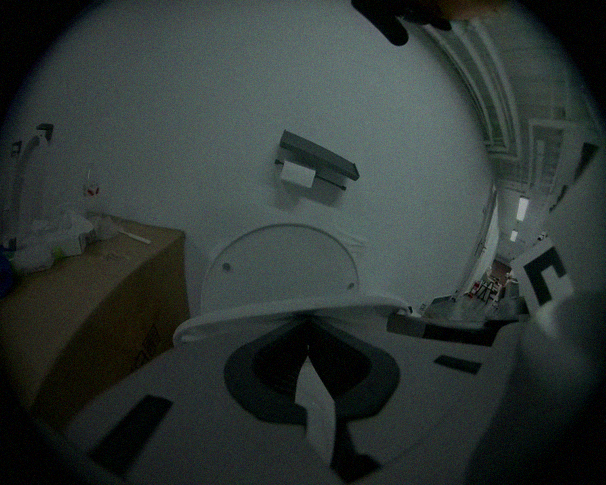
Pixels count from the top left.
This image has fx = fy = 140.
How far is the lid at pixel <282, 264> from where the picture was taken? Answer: 10.4 inches, roughly.
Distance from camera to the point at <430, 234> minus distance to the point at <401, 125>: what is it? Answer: Around 13.0 inches, I think.
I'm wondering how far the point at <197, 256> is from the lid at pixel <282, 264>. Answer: 17.2 inches
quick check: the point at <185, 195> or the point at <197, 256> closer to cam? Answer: It's the point at <185, 195>.
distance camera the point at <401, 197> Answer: Roughly 25.0 inches from the viewpoint.
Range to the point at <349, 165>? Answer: The depth is 18.6 inches.
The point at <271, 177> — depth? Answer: 18.2 inches.
